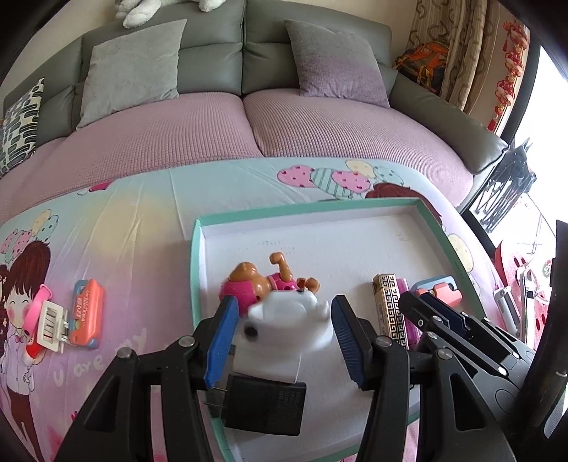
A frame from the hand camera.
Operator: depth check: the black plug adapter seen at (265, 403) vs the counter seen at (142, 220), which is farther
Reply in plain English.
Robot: It would be the counter.
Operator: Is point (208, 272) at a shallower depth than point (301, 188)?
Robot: yes
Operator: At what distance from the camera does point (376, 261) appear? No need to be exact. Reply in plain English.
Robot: Estimated at 23 cm.
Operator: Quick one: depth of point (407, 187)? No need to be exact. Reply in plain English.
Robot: Roughly 32 cm from the viewpoint.
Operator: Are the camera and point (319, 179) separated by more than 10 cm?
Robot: yes
